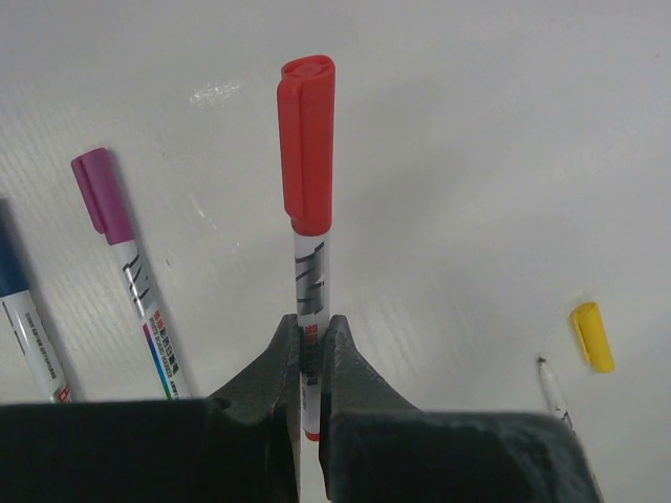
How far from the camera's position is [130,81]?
0.177 metres

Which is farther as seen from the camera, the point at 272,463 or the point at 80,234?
the point at 80,234

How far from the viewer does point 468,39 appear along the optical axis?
0.206 meters

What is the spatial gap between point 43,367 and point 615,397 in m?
0.306

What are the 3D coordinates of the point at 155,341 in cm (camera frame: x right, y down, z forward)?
(-8.3, 3.8, 18.2)

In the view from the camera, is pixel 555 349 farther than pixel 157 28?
Yes

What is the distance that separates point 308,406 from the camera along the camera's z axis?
12.8cm

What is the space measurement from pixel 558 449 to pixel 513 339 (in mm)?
211

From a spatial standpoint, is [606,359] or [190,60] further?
[606,359]

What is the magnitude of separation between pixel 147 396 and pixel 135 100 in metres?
0.136

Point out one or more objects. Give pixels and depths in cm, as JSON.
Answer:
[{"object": "red cap", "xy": [306, 146], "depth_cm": 9.0}, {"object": "blue-capped pen", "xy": [27, 340], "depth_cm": 17.2}, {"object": "magenta-capped pen", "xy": [130, 278], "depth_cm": 17.7}]

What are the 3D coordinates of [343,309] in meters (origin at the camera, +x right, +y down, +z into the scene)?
(0.001, 0.027, 0.206)

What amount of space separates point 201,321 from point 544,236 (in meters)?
0.186

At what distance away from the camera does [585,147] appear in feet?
0.737

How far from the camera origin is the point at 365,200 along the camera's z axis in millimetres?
203

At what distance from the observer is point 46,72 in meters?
0.171

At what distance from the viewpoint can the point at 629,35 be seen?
22.4cm

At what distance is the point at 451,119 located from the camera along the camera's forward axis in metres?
0.208
